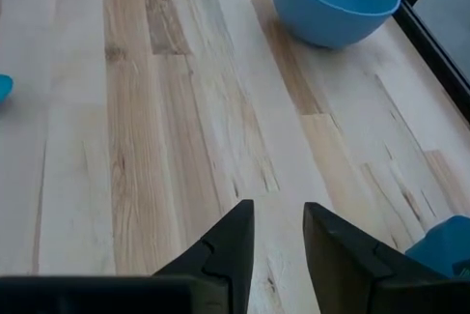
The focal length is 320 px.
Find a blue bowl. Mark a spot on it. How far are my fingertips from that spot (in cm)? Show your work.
Where the fingertips would meet: at (281, 215), depth ~ 10.9 cm
Blue bowl: at (331, 14), depth ~ 31.5 cm
Ahead = object depth - fingertip depth = 31.5 - 10.9 = 20.6 cm
Right of the fingertips ~ 7.0 cm
Down from the fingertips ~ -16.7 cm
Straight-line distance = sqrt(ahead**2 + right**2 + down**2) = sqrt(20.6**2 + 7.0**2 + (-16.7)**2) = 27.4 cm
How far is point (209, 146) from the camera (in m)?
0.273
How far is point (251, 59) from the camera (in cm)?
34.6
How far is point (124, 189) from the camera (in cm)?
23.5
